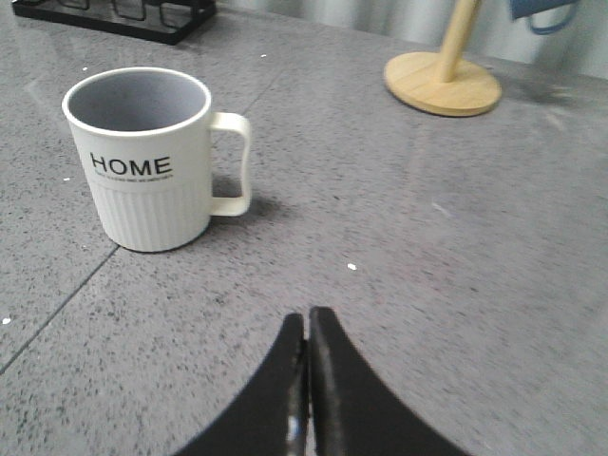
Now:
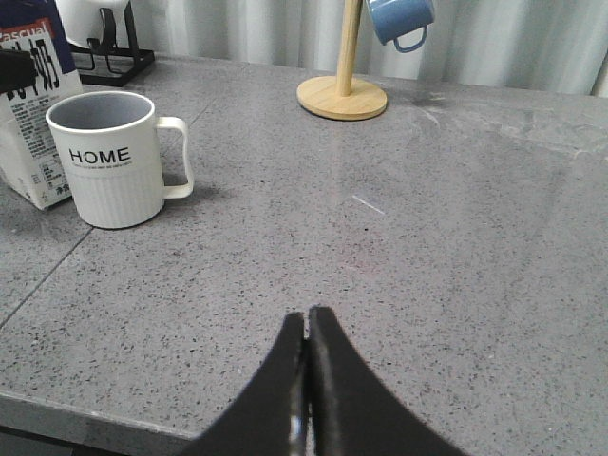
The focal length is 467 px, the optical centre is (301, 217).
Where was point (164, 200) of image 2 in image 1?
[211, 217]
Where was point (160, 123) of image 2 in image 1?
[215, 123]
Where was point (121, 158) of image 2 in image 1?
[159, 170]
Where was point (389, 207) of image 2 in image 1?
[506, 257]
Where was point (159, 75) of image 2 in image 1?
[219, 33]
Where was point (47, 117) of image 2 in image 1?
[65, 104]
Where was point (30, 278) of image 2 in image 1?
[30, 319]
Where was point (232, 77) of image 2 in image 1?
[305, 42]
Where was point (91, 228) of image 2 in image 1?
[116, 247]
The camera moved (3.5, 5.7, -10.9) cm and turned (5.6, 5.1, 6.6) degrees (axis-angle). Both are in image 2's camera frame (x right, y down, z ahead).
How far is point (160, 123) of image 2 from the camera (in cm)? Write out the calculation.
In image 1: (215, 123)
Lens distortion: small
Without the rotation = (215, 123) rotated by (-5.6, -5.1, -6.6) degrees = (165, 181)
Disparity in y = 181 - 123 = 58 px
Pixels from centre = 181 - 217 = -36 px
Depth = (focal length * move down - pixels from centre * move ahead) / disparity = (467 * 5.7 - (-36) * (-10.9)) / 58 = (2661.9 - 392.4) / 58 = 2269.5 / 58 = 39.1 cm
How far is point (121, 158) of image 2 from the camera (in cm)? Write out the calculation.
In image 1: (159, 170)
Lens distortion: small
Without the rotation = (159, 170) rotated by (-5.6, -5.1, -6.6) degrees = (111, 234)
Disparity in y = 234 - 158 = 76 px
Pixels from centre = 234 - 217 = 17 px
Depth = (focal length * move down - pixels from centre * move ahead) / disparity = (467 * 5.7 - 17 * (-10.9)) / 76 = (2661.9 - (-185.3)) / 76 = 2847.2 / 76 = 37.5 cm
